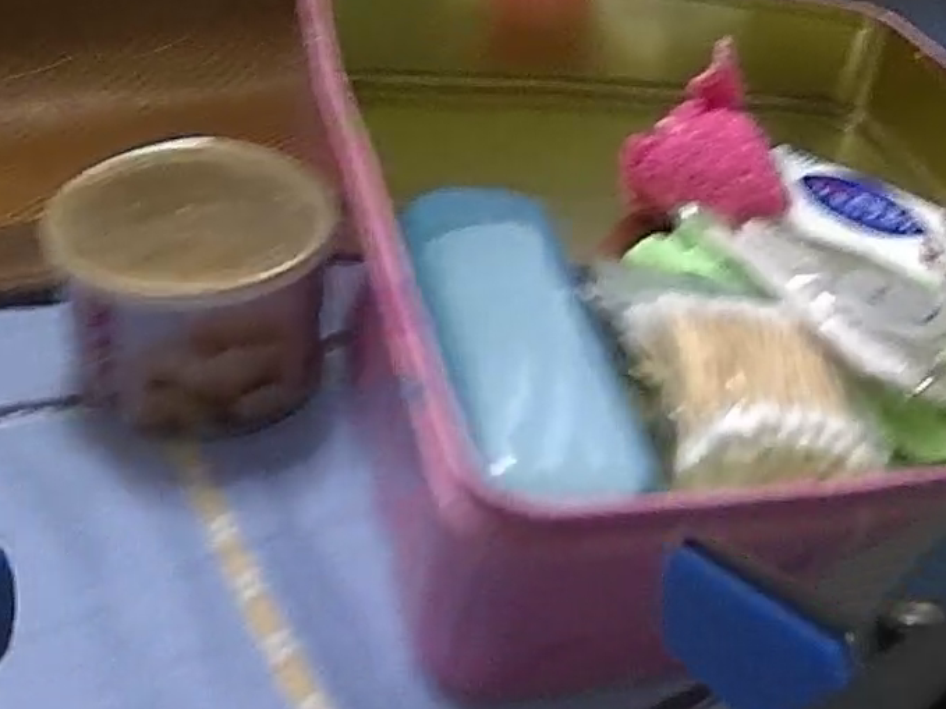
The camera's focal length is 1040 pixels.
- To guard the pink knitted ball against a sideways collision with the round snack cup, on which side of the pink knitted ball should a bumper go, left or right?
= left
- Reading across the image the way English is read, which one comes earlier, the round snack cup or the pink knitted ball?
= the round snack cup
- Suppose the round snack cup and the white packet at (872, 215) traded spots. Would the round snack cup then be farther from the camera than the white packet at (872, 215)?
= yes
- Suppose scene points in front of the lens get negative z values. Which object's z is the maximum of the two, the round snack cup or the white packet at (872, 215)?
= the round snack cup
